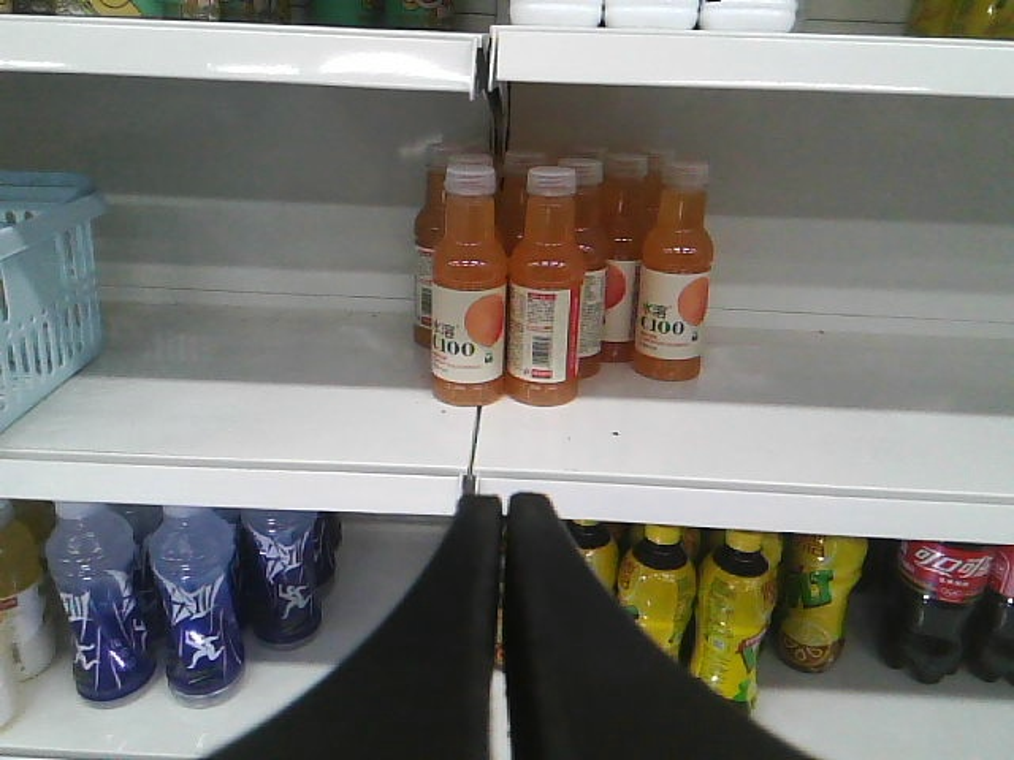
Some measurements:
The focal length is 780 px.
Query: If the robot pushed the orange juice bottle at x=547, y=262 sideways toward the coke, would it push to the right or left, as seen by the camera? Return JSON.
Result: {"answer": "right"}
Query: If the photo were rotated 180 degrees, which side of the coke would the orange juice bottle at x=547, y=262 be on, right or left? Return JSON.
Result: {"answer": "right"}
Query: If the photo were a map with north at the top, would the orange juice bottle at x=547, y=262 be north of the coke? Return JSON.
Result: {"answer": "yes"}
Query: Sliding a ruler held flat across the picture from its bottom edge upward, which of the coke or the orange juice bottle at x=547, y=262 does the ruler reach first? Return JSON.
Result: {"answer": "the coke"}
